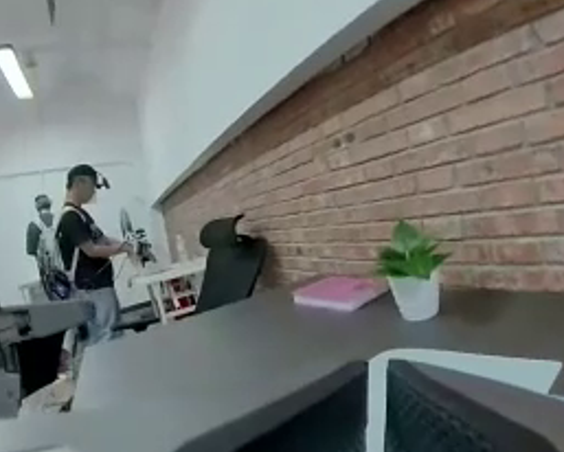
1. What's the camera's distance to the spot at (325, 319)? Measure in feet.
2.5
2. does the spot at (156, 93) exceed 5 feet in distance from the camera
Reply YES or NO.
YES
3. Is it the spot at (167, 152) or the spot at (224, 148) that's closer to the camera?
spot at (224, 148)
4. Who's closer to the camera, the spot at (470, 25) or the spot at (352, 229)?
spot at (470, 25)
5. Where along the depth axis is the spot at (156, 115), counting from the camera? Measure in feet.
11.0
